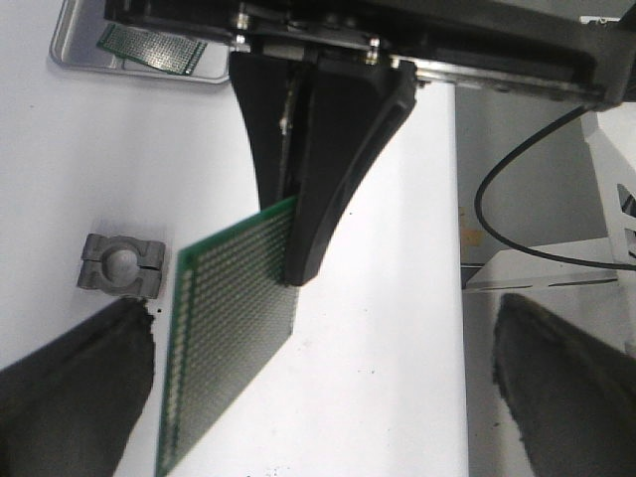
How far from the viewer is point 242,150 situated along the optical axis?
0.38 m

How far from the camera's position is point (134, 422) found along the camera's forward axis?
101 millimetres

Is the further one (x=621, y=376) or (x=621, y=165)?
(x=621, y=165)

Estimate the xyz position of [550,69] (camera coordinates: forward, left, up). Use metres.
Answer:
(0.125, -0.059, 0.038)

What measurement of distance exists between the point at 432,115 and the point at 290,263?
282 millimetres

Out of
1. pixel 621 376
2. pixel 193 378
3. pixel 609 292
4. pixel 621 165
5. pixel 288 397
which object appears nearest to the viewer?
pixel 621 376

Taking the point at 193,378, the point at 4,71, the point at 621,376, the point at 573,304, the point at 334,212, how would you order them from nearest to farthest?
1. the point at 621,376
2. the point at 193,378
3. the point at 334,212
4. the point at 4,71
5. the point at 573,304

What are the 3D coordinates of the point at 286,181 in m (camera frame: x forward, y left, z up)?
(0.144, 0.009, 0.010)

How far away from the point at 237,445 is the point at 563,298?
524 millimetres

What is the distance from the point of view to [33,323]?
1.076ft

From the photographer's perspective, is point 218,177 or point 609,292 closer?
point 218,177

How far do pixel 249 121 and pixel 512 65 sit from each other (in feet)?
0.24

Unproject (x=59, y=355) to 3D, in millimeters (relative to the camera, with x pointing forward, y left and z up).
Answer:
(81, 43, -23)

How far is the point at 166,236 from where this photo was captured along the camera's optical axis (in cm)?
35.2

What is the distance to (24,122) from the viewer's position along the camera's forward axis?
37.2 centimetres

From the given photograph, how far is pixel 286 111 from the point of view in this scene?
13.6 cm

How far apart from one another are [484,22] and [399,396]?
0.877 ft

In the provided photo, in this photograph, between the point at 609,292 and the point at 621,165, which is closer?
the point at 621,165

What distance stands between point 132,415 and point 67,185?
0.999 ft

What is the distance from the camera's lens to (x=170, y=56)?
394 mm

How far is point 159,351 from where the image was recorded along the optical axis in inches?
12.93

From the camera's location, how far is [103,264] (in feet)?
1.10

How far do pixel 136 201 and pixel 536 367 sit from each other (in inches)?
12.75
